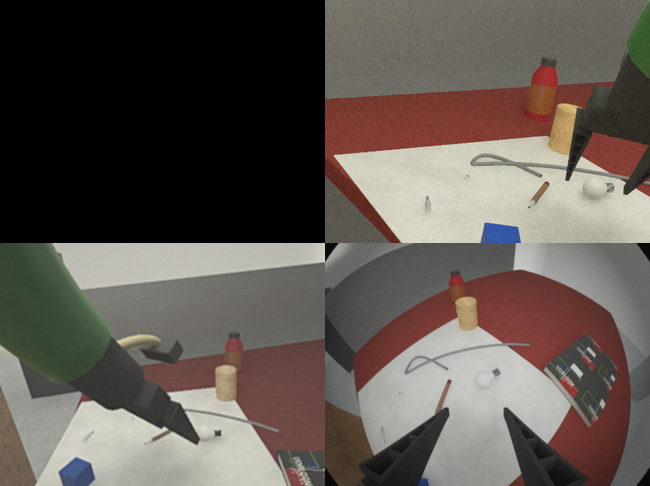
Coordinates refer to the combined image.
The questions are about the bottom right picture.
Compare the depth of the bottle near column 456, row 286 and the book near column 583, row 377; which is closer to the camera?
book
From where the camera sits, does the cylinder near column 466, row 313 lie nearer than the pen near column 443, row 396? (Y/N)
N.
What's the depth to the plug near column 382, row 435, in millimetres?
137
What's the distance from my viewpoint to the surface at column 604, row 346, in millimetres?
287
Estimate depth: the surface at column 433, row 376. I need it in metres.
0.221
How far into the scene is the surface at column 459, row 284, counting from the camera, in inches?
12.5
